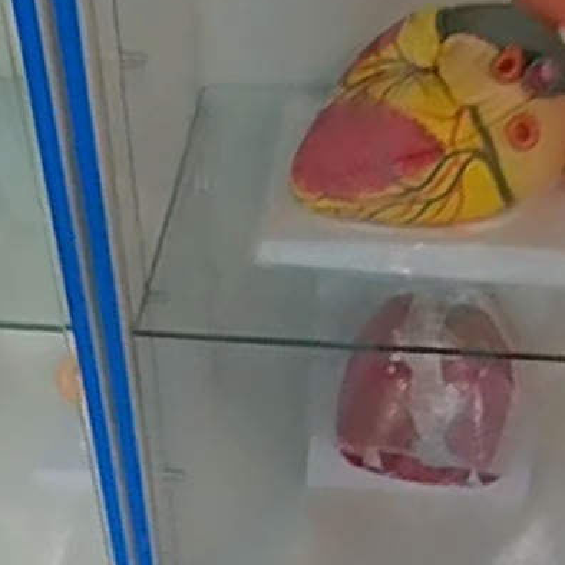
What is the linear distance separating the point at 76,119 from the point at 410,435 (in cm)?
54.5

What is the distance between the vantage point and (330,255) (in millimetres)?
868

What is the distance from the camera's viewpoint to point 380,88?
2.735 ft

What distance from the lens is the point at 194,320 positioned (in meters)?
1.177

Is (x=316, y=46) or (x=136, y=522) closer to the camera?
(x=136, y=522)

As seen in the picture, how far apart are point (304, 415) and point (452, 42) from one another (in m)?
0.547

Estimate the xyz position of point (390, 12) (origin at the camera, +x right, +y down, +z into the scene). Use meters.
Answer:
(0.125, -0.312, 1.252)

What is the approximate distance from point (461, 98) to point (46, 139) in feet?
1.048

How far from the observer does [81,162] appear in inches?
27.91

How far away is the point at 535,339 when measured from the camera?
1.098 meters

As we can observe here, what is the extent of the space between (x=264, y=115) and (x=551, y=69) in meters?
0.328

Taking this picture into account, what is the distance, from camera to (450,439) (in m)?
1.088

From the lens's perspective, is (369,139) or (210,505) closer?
(369,139)

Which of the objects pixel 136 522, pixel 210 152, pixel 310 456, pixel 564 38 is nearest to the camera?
pixel 564 38

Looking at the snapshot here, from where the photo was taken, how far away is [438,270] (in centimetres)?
87.3

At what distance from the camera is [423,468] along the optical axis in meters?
1.152

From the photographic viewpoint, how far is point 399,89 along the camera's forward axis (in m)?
0.828

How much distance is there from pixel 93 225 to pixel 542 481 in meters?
0.730

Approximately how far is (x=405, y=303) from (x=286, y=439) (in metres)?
0.269

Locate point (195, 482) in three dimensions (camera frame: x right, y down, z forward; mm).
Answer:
(-106, 244, 1295)

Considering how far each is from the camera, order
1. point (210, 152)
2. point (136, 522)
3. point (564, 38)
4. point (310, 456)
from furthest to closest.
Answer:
point (310, 456) > point (210, 152) > point (136, 522) > point (564, 38)

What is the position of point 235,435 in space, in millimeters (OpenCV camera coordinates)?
(-56, 183, 1271)

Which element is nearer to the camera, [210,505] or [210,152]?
[210,152]
